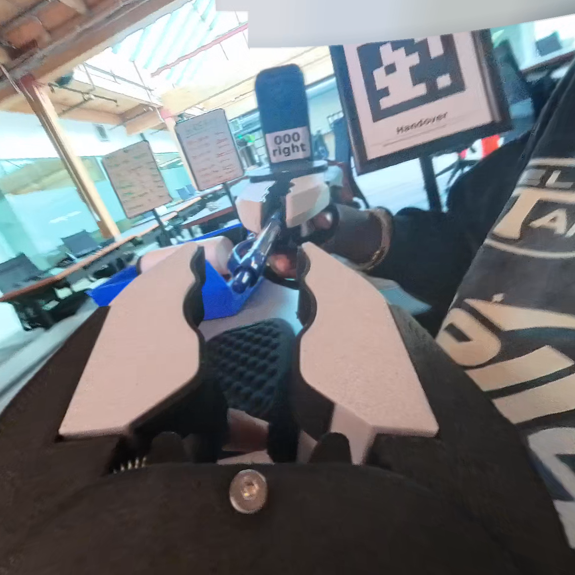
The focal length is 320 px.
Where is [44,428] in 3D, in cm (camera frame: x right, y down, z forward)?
(-4.7, 2.7, 5.9)

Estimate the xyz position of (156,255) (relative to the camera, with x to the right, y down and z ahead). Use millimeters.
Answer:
(-263, -66, 606)

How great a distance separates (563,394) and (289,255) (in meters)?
0.183

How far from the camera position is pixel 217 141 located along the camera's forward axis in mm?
1468

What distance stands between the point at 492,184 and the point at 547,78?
7.249 ft

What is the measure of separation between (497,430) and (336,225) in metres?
0.231

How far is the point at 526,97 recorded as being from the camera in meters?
1.826

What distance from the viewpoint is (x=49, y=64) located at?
361.4 centimetres

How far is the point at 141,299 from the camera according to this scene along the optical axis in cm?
9.0

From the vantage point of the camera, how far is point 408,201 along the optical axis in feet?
10.099

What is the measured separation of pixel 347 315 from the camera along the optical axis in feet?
0.299

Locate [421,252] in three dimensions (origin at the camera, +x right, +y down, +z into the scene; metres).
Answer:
(0.150, -0.043, 0.388)

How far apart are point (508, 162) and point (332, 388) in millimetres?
359

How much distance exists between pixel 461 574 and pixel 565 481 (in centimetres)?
14.3

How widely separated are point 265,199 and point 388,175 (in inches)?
166.43

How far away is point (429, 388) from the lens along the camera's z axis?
0.244 ft

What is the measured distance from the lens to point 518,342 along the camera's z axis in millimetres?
210

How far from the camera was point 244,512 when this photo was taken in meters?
0.049
